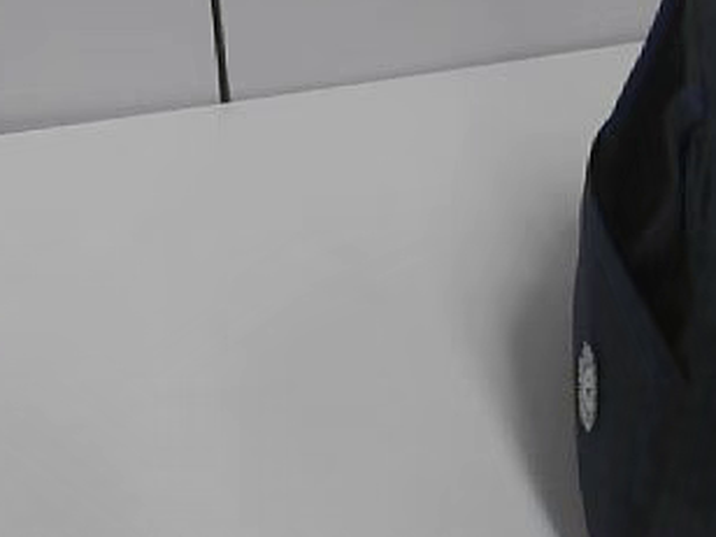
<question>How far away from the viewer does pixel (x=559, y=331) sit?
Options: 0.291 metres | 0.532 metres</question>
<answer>0.532 metres</answer>
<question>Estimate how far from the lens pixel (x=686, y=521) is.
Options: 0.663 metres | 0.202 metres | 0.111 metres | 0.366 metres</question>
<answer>0.366 metres</answer>
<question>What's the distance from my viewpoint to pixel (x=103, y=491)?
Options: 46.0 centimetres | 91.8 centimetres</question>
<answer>46.0 centimetres</answer>
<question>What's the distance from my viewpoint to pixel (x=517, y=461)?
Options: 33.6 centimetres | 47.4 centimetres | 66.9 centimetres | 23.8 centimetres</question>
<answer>47.4 centimetres</answer>
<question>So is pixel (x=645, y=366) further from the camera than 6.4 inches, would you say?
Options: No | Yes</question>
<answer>Yes</answer>
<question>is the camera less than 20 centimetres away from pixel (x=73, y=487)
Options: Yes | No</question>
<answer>No</answer>
